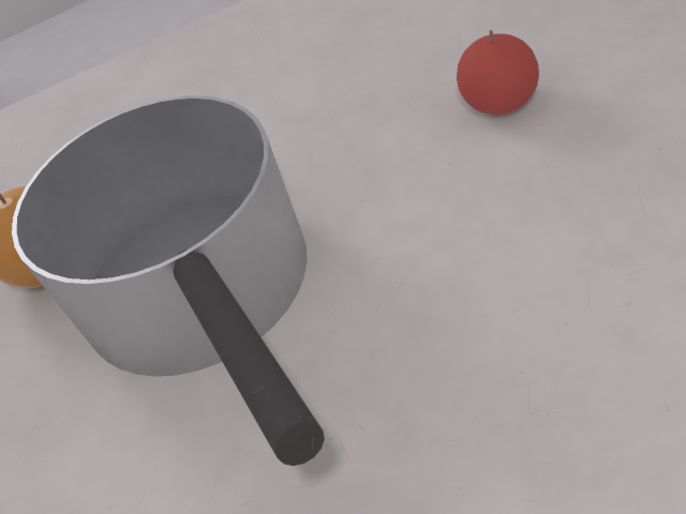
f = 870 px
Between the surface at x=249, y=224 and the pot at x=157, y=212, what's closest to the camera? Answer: surface at x=249, y=224
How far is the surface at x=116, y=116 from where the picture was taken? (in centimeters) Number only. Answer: 60.7
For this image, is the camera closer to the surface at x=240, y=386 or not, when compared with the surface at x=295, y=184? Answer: Yes
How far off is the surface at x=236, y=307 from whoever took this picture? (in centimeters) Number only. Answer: 44.2
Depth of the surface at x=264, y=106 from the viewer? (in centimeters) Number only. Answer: 73.9
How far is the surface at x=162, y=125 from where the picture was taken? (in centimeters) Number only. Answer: 61.9
